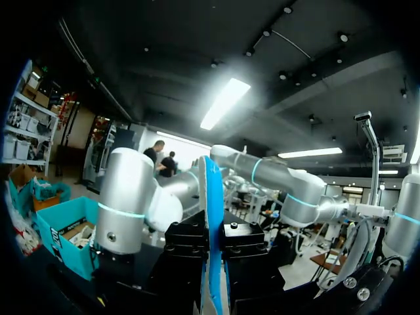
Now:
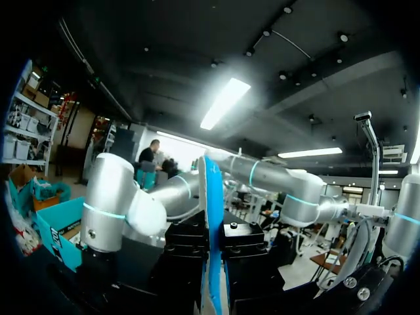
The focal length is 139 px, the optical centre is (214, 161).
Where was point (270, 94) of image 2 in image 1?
[270, 94]
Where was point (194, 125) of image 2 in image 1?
[194, 125]
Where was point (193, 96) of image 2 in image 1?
[193, 96]
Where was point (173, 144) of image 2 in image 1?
[173, 144]
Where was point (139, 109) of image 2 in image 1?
[139, 109]
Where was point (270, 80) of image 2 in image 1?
[270, 80]
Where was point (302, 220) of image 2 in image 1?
[302, 221]
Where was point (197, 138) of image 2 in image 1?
[196, 138]
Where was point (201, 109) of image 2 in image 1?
[201, 109]
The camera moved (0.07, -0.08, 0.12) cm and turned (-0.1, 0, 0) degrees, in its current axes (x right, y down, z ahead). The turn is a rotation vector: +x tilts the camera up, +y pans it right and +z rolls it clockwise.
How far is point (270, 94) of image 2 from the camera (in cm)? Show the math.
Match in image 1: (270, 94)
Lens distortion: too large to triangulate
Depth by eye ~ 235.4 cm
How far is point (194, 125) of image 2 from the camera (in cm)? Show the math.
Match in image 1: (194, 125)
Lens distortion: small
Without the rotation = (194, 125) rotated by (0.1, 0, 0) degrees = (194, 125)
Disparity in x = 194 - 194 = 0 px, too small to triangulate
Depth by eye ~ 489.3 cm
